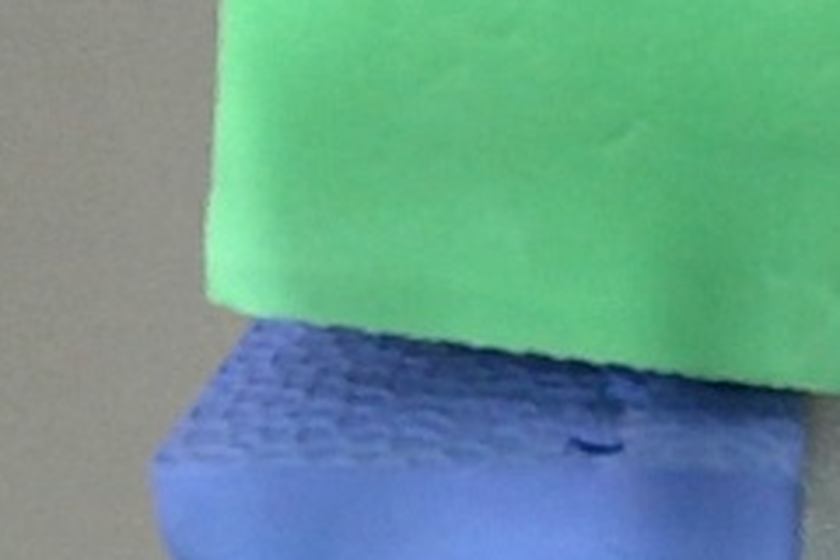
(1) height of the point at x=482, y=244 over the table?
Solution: Relative to the table, the height of the point at x=482, y=244 is 5.8 centimetres.
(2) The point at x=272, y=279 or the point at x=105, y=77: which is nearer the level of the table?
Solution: The one that's lower is the point at x=105, y=77.
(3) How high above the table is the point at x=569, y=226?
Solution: Relative to the table, the height of the point at x=569, y=226 is 5.7 centimetres.
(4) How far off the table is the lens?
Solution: The camera is 16.6 centimetres above the table.
